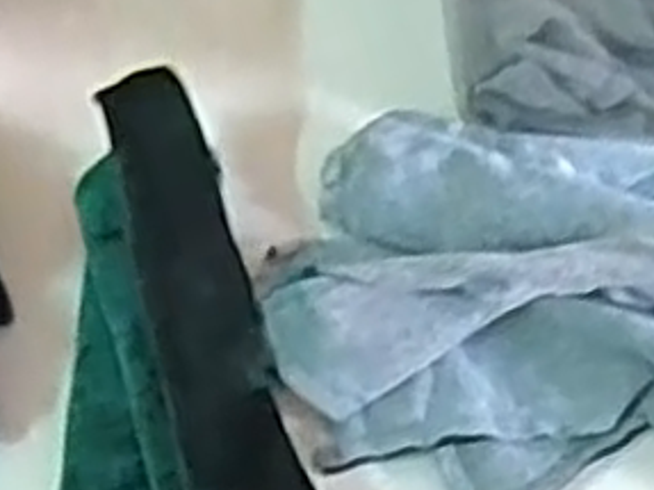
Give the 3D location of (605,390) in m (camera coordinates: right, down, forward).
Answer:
(0.089, 0.047, 0.459)

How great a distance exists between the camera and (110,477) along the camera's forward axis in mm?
449

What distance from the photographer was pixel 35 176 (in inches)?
20.93

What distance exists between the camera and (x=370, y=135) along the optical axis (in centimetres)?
51.4

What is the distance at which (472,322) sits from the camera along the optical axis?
0.453 meters

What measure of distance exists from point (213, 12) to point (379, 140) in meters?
0.105

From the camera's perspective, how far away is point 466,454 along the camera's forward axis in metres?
0.453

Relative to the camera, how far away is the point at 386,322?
45.3 cm

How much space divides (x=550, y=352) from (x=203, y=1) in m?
0.213

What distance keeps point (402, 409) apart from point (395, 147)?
0.320 feet

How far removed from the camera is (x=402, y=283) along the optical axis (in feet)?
1.484

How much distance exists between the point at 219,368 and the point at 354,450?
0.051 m

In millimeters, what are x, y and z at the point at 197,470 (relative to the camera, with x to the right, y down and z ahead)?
(-38, 67, 429)

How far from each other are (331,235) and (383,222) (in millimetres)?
19

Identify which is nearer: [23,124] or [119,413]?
[119,413]

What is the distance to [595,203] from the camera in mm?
482

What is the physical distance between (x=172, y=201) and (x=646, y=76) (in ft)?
0.545

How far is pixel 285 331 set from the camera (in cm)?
46.0

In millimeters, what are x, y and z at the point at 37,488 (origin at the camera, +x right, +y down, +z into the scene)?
(-92, 77, 460)

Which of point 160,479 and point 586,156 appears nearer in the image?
point 160,479

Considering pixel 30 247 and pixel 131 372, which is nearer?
pixel 131 372
